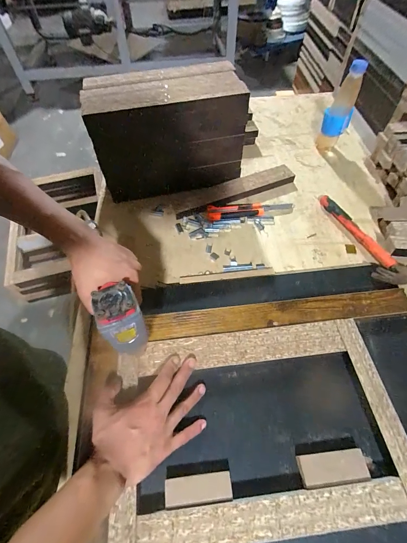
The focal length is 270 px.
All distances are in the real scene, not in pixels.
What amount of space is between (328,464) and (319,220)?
470mm

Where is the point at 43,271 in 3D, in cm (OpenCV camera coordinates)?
(-55.7, 0.2, 93.3)

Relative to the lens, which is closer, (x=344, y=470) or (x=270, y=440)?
(x=344, y=470)

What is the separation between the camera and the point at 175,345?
414 mm

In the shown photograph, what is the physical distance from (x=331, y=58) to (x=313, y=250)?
2.216 metres

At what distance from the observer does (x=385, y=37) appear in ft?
2.661

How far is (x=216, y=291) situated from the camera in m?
0.502

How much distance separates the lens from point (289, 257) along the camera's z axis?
0.555 metres

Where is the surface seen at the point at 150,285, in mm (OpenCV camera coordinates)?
(-102, 27, 518)

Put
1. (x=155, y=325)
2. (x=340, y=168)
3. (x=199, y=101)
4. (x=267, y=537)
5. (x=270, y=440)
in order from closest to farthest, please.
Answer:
(x=267, y=537) → (x=270, y=440) → (x=155, y=325) → (x=199, y=101) → (x=340, y=168)

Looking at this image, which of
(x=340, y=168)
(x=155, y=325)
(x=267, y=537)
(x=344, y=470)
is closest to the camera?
(x=267, y=537)

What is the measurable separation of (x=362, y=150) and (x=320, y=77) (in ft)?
5.980

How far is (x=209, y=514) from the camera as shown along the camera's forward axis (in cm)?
30.2

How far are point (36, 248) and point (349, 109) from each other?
1132 mm

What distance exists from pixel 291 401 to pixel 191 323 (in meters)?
0.188

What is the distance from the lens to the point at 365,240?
54.6cm

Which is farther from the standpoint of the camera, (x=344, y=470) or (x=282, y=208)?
(x=282, y=208)

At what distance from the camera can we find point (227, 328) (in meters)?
0.432

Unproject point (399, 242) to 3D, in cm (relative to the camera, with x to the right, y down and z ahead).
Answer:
(37.2, -5.4, 52.3)

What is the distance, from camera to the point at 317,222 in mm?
620

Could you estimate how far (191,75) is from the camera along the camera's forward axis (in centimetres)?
56.4

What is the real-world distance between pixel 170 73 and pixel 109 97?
0.473 ft
